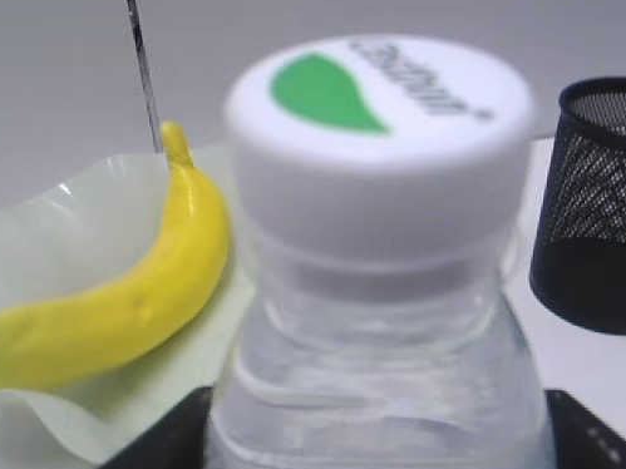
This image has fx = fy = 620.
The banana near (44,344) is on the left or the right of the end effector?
Left.

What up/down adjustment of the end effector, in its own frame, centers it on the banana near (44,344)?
Down 3.3 cm.

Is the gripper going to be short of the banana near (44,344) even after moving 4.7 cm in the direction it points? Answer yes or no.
Yes.

